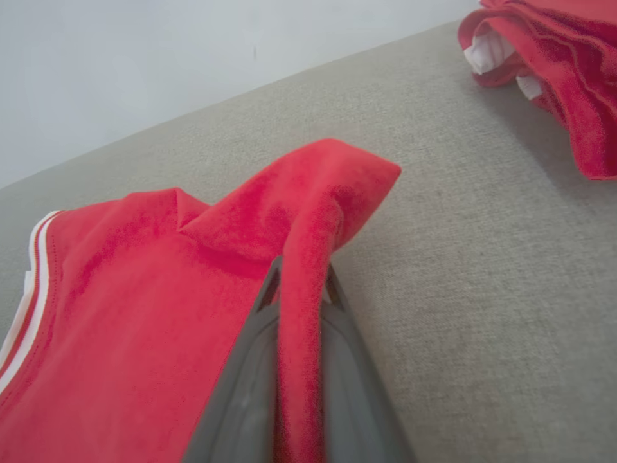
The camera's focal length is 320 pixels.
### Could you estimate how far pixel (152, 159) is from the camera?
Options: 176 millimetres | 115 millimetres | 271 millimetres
271 millimetres

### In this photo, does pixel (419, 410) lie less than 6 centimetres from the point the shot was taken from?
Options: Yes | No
No

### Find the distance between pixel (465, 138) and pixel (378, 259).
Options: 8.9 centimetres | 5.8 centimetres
8.9 centimetres

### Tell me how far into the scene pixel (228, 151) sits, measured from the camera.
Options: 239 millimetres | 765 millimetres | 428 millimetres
239 millimetres

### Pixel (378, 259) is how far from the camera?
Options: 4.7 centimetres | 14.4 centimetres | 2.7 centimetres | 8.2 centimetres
14.4 centimetres

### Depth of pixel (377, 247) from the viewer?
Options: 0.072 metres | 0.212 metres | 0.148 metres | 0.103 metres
0.148 metres

